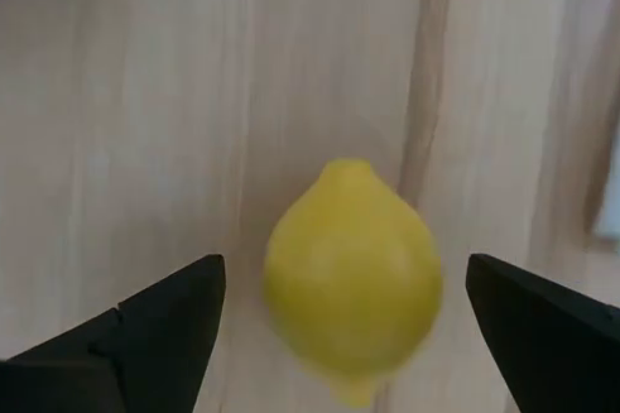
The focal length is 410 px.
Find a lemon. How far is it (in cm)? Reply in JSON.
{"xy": [352, 263], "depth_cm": 8.4}
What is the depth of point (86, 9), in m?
0.11
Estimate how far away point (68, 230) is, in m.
0.11
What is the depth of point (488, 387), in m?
0.13
